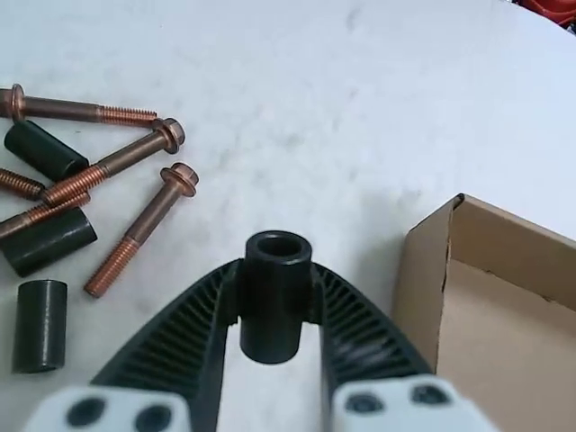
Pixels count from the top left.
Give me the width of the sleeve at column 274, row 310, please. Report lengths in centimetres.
2.2 cm

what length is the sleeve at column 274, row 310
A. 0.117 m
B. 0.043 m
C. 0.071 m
B

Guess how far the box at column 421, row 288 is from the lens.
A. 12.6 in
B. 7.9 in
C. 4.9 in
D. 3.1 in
B

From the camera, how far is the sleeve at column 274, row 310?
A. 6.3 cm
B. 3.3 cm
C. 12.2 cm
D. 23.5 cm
C

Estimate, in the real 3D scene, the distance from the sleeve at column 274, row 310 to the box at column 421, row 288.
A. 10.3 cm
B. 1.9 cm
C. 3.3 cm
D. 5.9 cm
A

